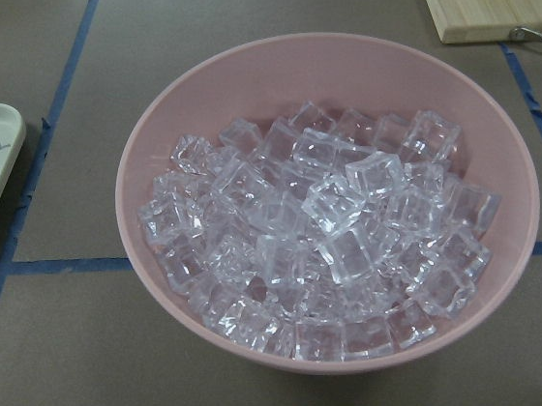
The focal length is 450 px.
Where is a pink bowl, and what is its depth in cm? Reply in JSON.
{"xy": [321, 72], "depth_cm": 29.0}
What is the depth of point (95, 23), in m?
0.445
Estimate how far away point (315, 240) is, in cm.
24.1
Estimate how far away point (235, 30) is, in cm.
43.4
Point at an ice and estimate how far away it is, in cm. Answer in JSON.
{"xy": [321, 234], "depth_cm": 24.3}
